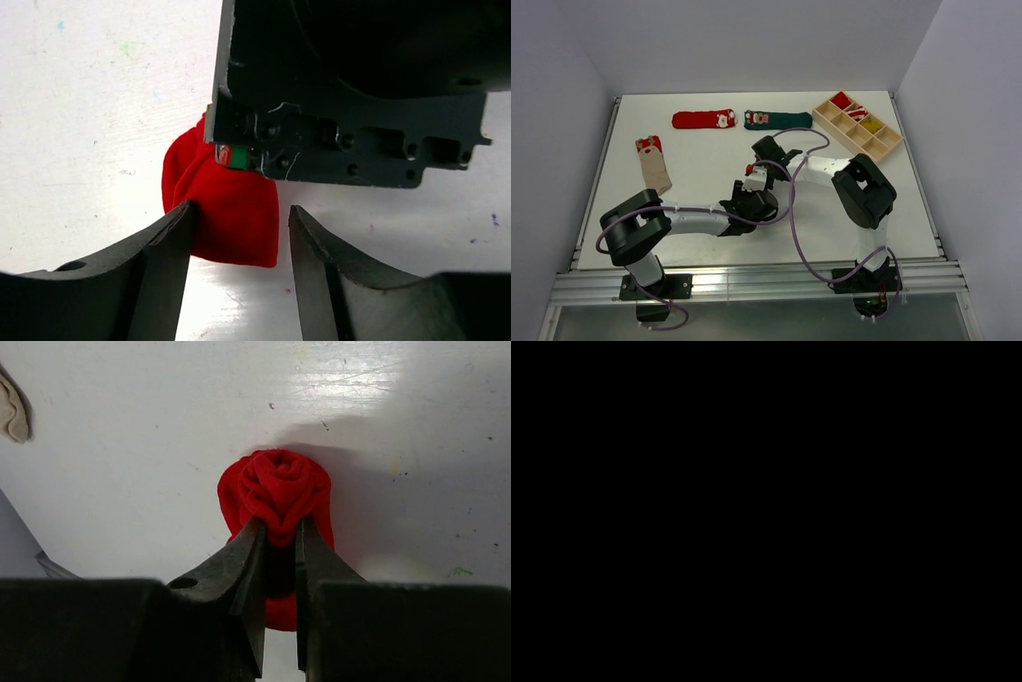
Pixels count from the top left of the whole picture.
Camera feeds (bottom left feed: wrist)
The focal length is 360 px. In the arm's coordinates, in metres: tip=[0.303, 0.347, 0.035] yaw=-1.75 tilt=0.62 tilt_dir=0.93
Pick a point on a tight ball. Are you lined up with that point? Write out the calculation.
Tight ball: at (276, 485)
Going straight down, the gripper lands at: (312, 489)
Error right in the image ~ 0.001 m
Error up in the image ~ 0.022 m
Image right, in the arm's axes = (cos(yaw), sin(yaw)) = (cos(-1.75), sin(-1.75)) = (-0.178, -0.984)
Image up, in the arm's axes = (-sin(yaw), cos(yaw)) = (0.984, -0.178)
Move = error right * image right + error up * image up = 0.001 * (-0.178, -0.984) + 0.022 * (0.984, -0.178) = (0.021, -0.005) m
Goal = tip + move = (0.303, 0.347) + (0.021, -0.005) = (0.324, 0.342) m
Length of the move = sqrt(0.021**2 + (-0.005)**2) = 0.022 m
Lined up (within 0.02 m)? 0.022 >= 0.02, so no
